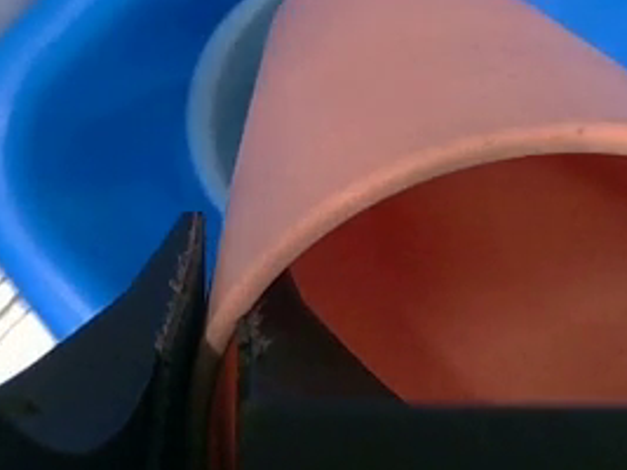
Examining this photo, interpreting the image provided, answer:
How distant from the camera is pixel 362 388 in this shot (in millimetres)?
84

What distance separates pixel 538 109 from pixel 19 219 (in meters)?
0.189

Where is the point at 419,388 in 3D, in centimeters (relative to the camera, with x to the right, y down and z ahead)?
(1.8, 2.7, 16.7)

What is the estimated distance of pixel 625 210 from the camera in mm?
168

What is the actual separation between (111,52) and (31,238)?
62 mm

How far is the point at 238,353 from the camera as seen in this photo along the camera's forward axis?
9.4 cm

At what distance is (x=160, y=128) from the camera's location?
13.74 inches

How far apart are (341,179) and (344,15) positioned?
79 mm

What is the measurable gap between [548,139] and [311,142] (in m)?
0.034

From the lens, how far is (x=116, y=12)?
0.258 m

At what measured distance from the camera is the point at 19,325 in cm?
41.8

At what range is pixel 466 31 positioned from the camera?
14.1 cm

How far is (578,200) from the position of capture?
179mm

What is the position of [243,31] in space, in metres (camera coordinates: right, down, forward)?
(-0.021, -0.060, 0.268)

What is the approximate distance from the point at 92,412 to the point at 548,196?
0.130 m

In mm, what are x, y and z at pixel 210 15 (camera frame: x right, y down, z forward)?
(-36, -77, 315)

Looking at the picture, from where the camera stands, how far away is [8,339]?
16.52 inches
